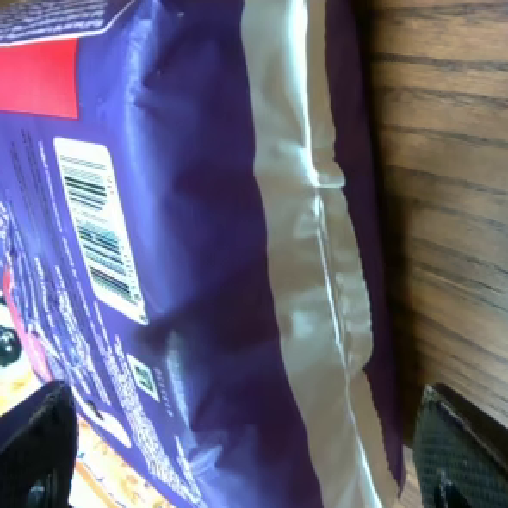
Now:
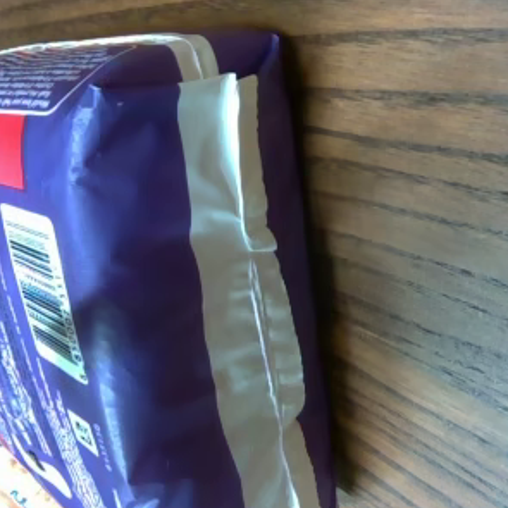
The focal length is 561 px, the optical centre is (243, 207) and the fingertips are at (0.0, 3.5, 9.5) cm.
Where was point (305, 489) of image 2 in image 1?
[372, 442]
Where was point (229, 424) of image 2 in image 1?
[294, 371]
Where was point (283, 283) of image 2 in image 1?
[351, 224]
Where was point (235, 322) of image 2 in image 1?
[300, 264]
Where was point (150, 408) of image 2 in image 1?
[213, 350]
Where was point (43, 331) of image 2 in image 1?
[101, 272]
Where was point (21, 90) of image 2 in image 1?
[72, 14]
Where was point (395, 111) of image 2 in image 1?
[479, 26]
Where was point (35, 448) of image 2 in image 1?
[93, 397]
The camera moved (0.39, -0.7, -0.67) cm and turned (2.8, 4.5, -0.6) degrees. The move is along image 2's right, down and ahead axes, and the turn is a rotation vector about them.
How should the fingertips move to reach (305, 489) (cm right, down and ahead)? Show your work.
In image 1: (372, 442)
Lens distortion: small
Without the rotation = (372, 442) rotated by (-2.8, -4.5, 0.6) degrees = (326, 472)
Parallax in x = 326 − 305 = 21 px
Pixels from centre = 326 − 243 = 83 px
Depth = (focal length × move right − pixels from centre × move ahead) ÷ parallax = (561 × 0.39 − 83 × (-0.67)) ÷ 21 = (218.79 − (-55.61)) ÷ 21 = 274.4 ÷ 21 = 13.1 cm
Right of the camera = (x − centre x) × depth ÷ focal length = (305 − 243) × 13.1 ÷ 561 = 1.4 cm
Down from the camera = (y − centre y) × depth ÷ focal length = (489 − 207) × 13.1 ÷ 561 = 6.6 cm
From the fingertips = (right, down, depth) − fingertips = (1.4, 6.6, 13.1) − (0.0, 3.5, 9.5) = (1.4, 3.1, 3.6) cm
Would the fingertips close on that exact spot? no
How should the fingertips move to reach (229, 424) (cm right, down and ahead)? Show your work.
In image 1: (294, 371)
Lens distortion: small
Without the rotation = (294, 371) rotated by (-2.8, -4.5, 0.6) degrees = (248, 401)
Parallax in y = 401 − 424 = -23 px
Pixels from centre = 401 − 207 = 194 px
Depth = (focal length × move down − pixels from centre × move ahead) ÷ parallax = (561 × (-0.7) − 194 × (-0.67)) ÷ (-23) = (-392.7 − (-129.98)) ÷ (-23) = -262.72 ÷ (-23) = 11.4 cm
Right of the camera = (x − centre x) × depth ÷ focal length = (229 − 243) × 11.4 ÷ 561 = -0.3 cm
Down from the camera = (y − centre y) × depth ÷ focal length = (424 − 207) × 11.4 ÷ 561 = 4.4 cm
From the fingertips = (right, down, depth) − fingertips = (-0.3, 4.4, 11.4) − (0.0, 3.5, 9.5) = (-0.3, 0.9, 1.9) cm
Would the fingertips close on that exact spot? maybe
